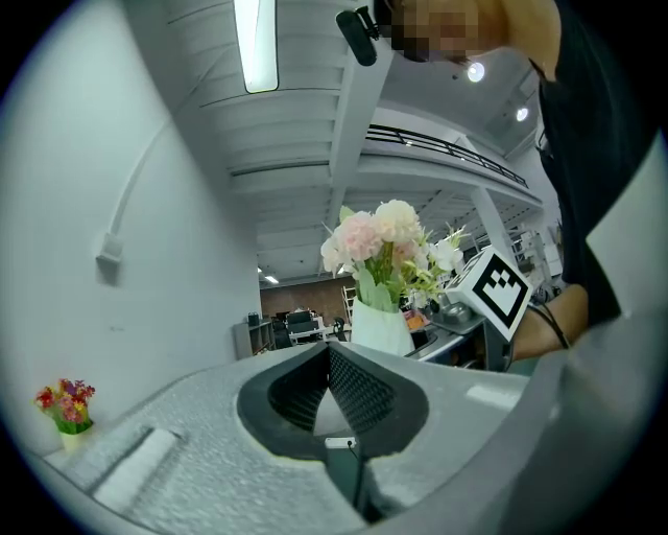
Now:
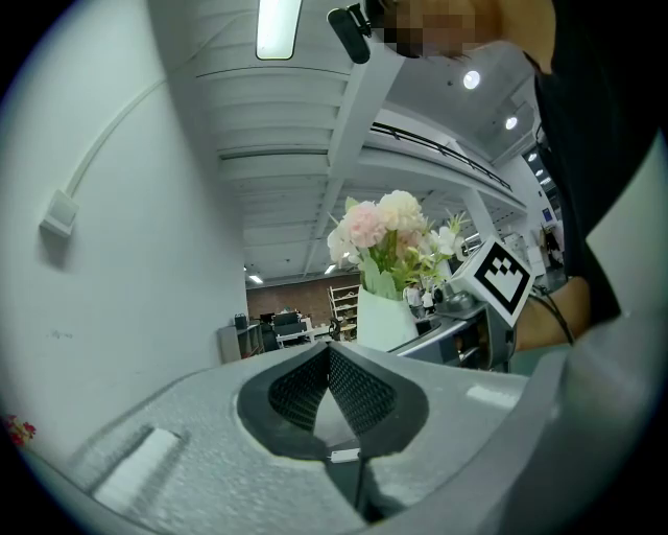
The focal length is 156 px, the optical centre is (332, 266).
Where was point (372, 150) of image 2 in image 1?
[373, 157]
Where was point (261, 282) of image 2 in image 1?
[276, 282]
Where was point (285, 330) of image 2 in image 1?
[298, 328]
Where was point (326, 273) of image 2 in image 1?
[339, 273]
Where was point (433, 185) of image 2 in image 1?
[439, 186]
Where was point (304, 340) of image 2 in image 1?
[316, 337]
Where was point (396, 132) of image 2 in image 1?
[400, 133]
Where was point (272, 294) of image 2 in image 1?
[288, 293]
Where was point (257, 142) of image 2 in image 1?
[261, 162]
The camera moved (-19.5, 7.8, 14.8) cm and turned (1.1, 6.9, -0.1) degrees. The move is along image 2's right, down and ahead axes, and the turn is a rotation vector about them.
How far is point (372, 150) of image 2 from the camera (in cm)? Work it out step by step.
In image 1: (373, 157)
Lens distortion: too large to triangulate
Estimated depth ≈ 141.9 cm
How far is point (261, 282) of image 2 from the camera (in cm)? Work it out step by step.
In image 1: (276, 282)
Lens distortion: small
Without the rotation = (276, 282) rotated by (-1.1, -6.9, 0.1) degrees = (254, 286)
Parallax in x = 254 − 261 = -7 px, too small to triangulate
Estimated depth ≈ 393.1 cm
